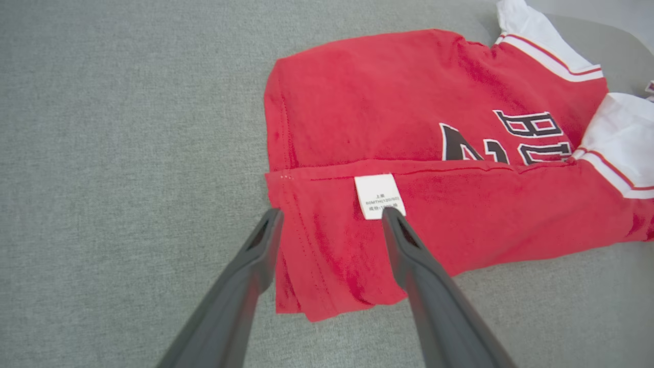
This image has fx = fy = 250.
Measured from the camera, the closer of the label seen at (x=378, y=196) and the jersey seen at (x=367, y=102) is the label.
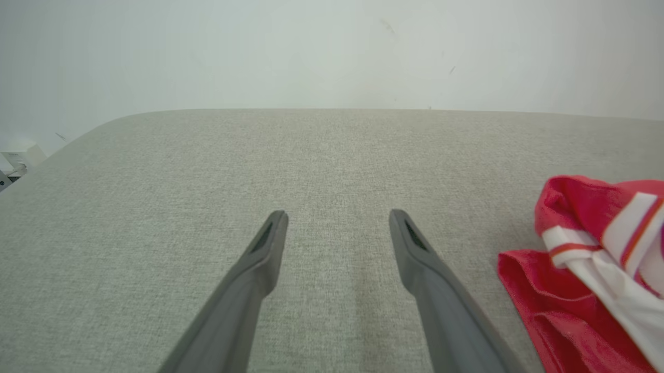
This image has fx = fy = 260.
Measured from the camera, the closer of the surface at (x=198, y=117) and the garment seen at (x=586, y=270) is the garment seen at (x=586, y=270).
